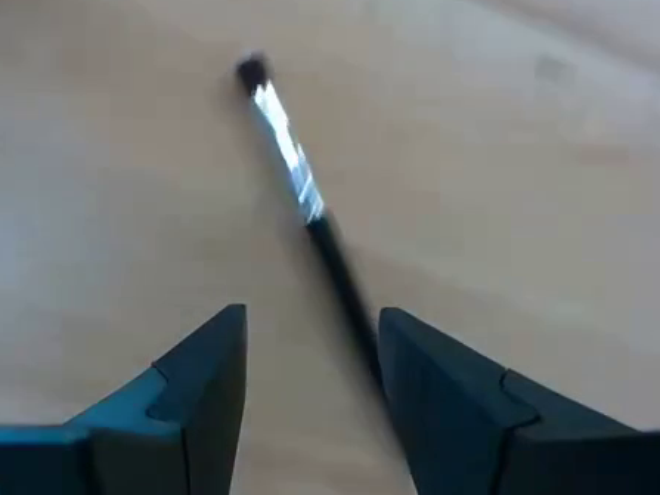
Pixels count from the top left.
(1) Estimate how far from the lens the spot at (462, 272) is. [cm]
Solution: Roughly 15.2 centimeters from the viewpoint.
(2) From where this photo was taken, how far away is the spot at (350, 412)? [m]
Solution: Roughly 0.145 meters from the viewpoint.
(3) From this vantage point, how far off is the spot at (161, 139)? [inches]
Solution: About 5.3 inches.
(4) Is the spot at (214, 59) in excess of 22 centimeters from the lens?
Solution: No.
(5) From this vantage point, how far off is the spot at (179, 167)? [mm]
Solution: About 135 millimeters from the camera.
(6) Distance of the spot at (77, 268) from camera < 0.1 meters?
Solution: No.
